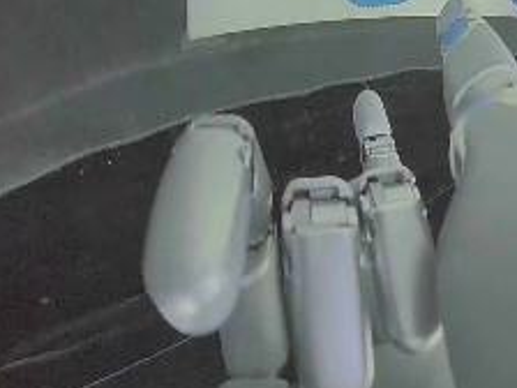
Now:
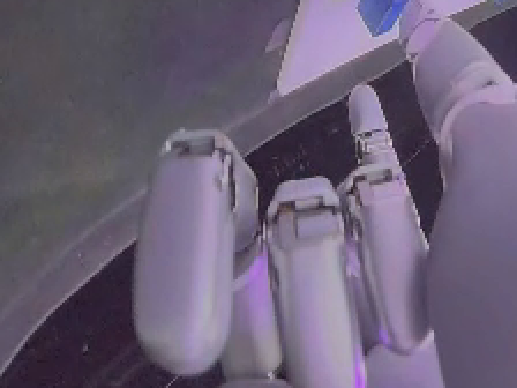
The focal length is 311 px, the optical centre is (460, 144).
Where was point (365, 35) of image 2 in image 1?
out of view
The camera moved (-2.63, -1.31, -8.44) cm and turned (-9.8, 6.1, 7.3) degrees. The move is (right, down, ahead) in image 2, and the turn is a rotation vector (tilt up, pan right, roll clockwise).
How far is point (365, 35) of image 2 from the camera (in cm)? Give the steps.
Same point in image 1: out of view, so can't triangulate
Depth ≈ 20.6 cm
